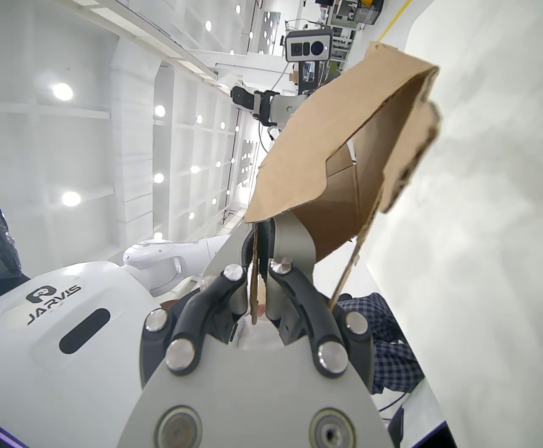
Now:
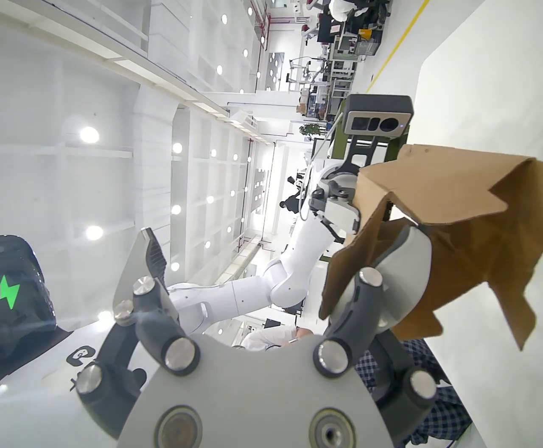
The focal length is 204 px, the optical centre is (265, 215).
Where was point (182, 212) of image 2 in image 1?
[165, 181]
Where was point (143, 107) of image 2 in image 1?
[122, 62]
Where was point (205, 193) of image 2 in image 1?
[190, 162]
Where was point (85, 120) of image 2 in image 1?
[59, 75]
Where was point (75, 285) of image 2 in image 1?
[53, 251]
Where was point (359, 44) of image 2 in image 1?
[359, 10]
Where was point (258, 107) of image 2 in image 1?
[249, 72]
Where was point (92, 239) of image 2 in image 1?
[69, 205]
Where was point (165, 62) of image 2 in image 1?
[147, 13]
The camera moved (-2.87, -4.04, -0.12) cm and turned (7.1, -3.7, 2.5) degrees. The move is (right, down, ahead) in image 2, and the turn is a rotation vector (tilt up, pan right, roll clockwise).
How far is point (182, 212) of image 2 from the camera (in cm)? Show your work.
Match in image 1: (165, 181)
Lens distortion: small
Without the rotation = (165, 181) rotated by (-7.1, 3.7, -2.5) degrees = (181, 211)
Disparity in x = 181 - 182 = -1 px, too small to triangulate
Estimated depth ≈ 505.4 cm
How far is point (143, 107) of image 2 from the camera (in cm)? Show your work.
Match in image 1: (122, 62)
Lens distortion: too large to triangulate
Estimated depth ≈ 367.6 cm
